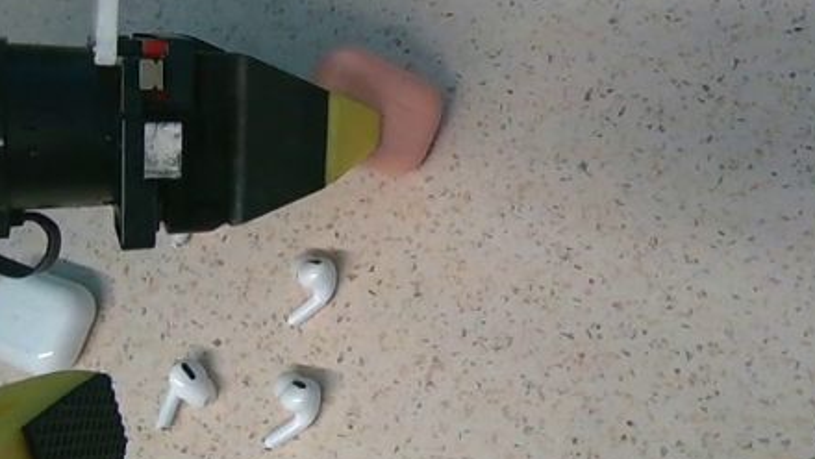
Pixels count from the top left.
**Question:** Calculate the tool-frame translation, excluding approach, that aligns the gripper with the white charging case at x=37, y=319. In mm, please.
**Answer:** 200 millimeters left, then 154 millimeters down.

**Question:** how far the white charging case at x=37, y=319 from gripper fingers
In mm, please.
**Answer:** 320 millimeters.

